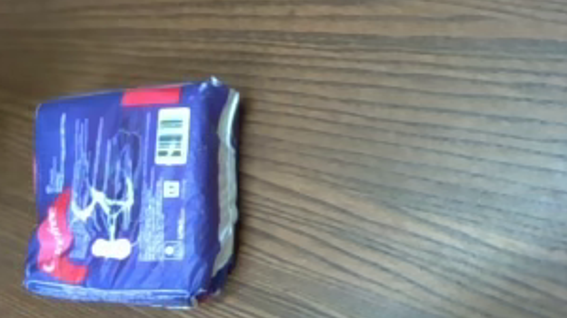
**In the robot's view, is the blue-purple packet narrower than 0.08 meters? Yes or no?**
no

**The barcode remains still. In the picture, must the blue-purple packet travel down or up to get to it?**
up

